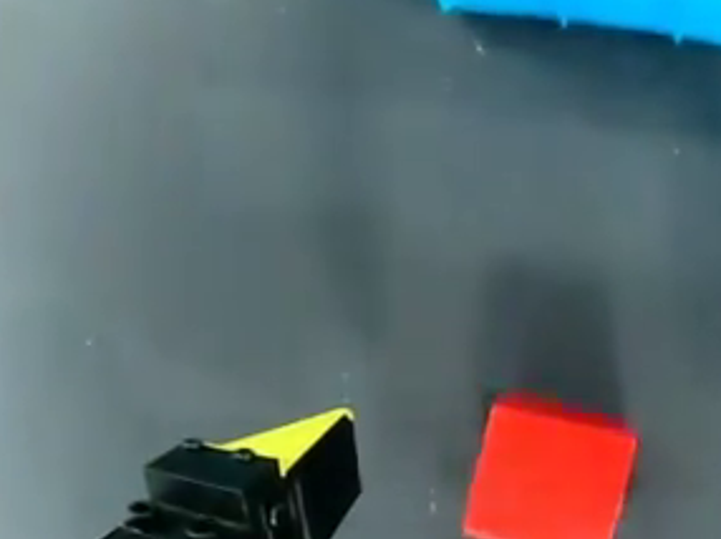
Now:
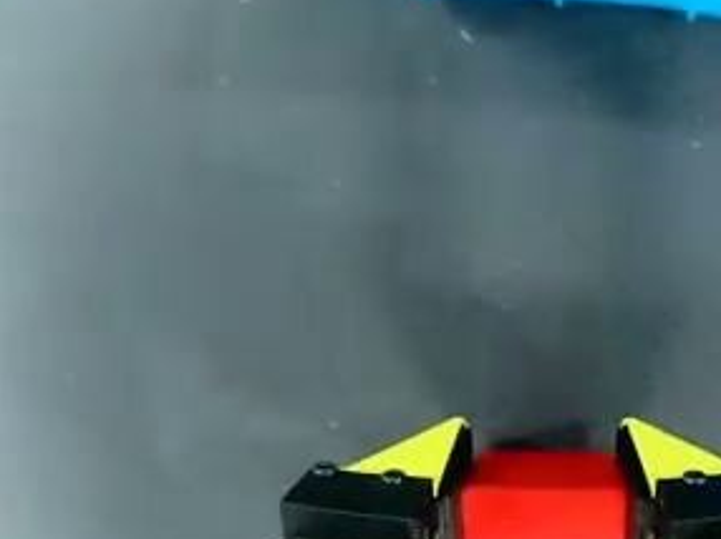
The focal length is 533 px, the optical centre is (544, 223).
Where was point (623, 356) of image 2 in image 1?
[607, 337]
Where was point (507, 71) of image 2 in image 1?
[514, 85]
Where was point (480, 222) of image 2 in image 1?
[485, 215]
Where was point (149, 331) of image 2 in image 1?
[173, 304]
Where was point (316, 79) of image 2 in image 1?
[343, 84]
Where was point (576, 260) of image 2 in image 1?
[568, 251]
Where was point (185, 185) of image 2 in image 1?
[216, 172]
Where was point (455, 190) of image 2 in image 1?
[464, 186]
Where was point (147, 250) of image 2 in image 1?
[175, 230]
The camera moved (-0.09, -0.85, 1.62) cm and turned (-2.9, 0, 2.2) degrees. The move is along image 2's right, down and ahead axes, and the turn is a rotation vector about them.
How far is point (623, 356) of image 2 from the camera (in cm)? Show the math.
Match in image 1: (607, 337)
Lens distortion: small
Without the rotation = (607, 337) rotated by (2.9, 0, -2.2) degrees = (610, 307)
Parallax in y = 307 - 356 = -49 px
Pixels from centre = 307 - 223 = 84 px
Depth = (focal length * move down - pixels from centre * move ahead) / parallax = (533 * (-0.85) - 84 * 1.62) / (-49) = (-453.05 - 136.08) / (-49) = -589.13 / (-49) = 12.0 cm
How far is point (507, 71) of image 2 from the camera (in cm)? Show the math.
Match in image 1: (514, 85)
Lens distortion: small
Without the rotation = (514, 85) rotated by (2.9, 0, -2.2) degrees = (508, 57)
Parallax in y = 57 - 71 = -14 px
Pixels from centre = 57 - 223 = -166 px
Depth = (focal length * move down - pixels from centre * move ahead) / parallax = (533 * (-0.85) - (-166) * 1.62) / (-14) = (-453.05 - (-268.92)) / (-14) = -184.13 / (-14) = 13.2 cm
